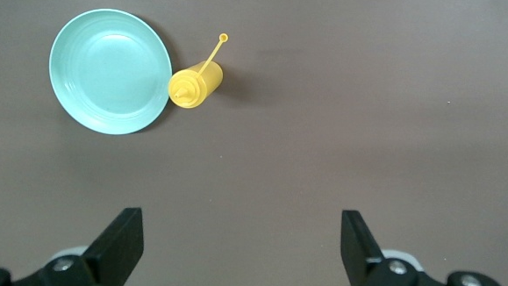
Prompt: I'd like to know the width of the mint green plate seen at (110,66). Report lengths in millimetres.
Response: 196 mm

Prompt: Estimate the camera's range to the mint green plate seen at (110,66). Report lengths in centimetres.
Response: 55.1 cm

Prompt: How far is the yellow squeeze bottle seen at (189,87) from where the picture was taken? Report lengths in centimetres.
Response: 40.1 cm

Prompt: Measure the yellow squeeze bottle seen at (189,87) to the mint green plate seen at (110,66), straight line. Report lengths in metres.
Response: 0.226 m

